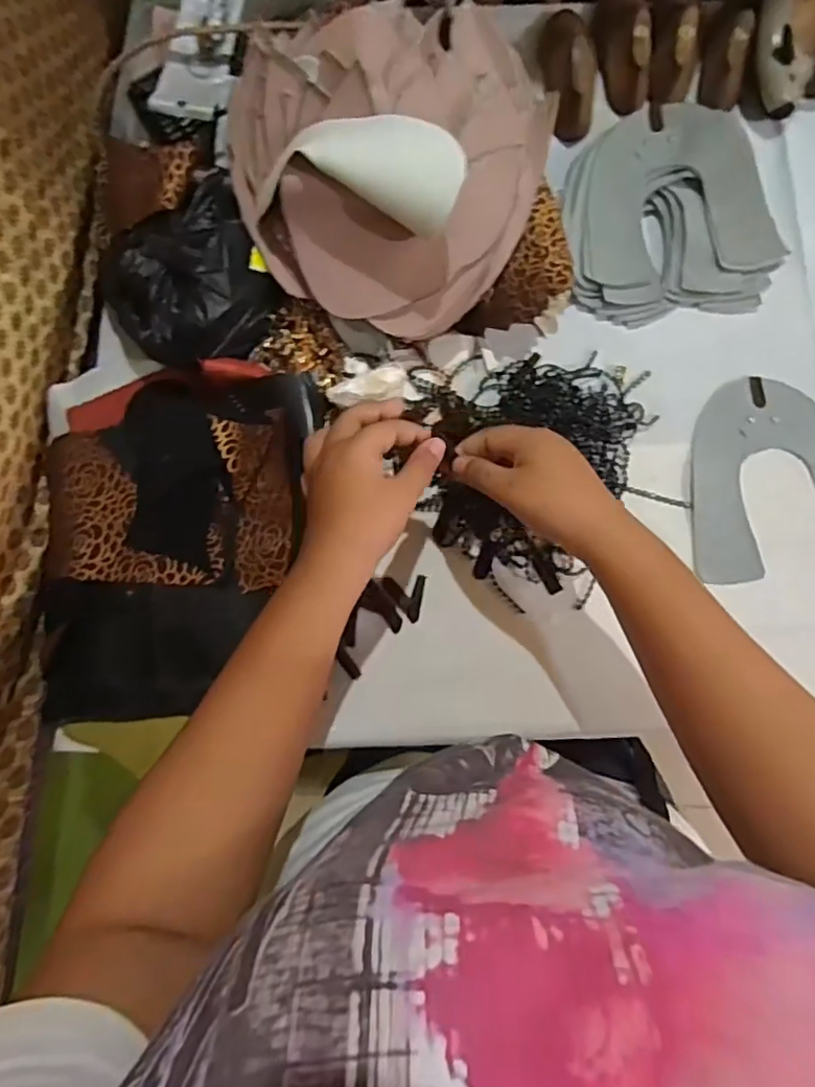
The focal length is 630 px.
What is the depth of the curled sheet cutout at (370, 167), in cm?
40.8
